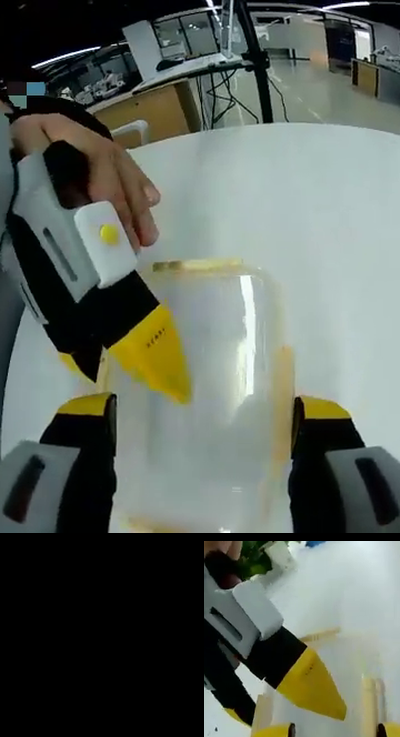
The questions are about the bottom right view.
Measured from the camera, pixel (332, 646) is 25.5cm away.
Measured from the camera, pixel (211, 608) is 9.1cm away.
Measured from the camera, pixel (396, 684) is 16.5cm away.
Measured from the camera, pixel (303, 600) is 38.8cm away.
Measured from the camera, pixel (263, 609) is 9.4cm away.
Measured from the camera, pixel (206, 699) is 40.8cm away.
